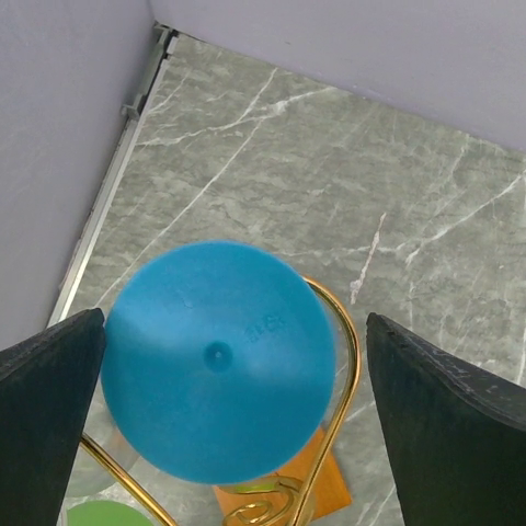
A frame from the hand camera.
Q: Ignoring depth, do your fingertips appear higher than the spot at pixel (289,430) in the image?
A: Yes.
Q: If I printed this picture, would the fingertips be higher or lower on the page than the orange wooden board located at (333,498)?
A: Higher.
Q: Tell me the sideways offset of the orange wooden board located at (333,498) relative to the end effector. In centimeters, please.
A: Right 8.4cm.
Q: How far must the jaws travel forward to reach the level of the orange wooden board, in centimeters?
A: 3.4cm.
